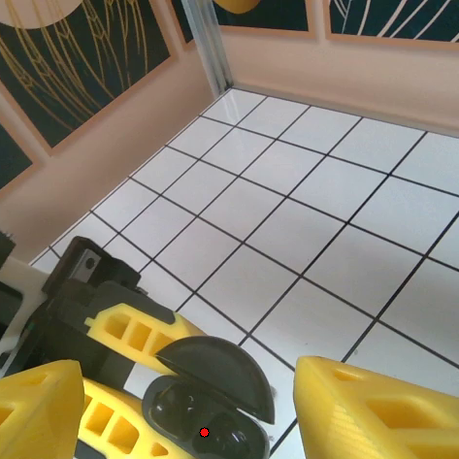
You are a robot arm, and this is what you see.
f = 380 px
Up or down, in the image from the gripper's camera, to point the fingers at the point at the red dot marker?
down
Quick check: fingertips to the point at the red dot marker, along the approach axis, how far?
0.02 meters
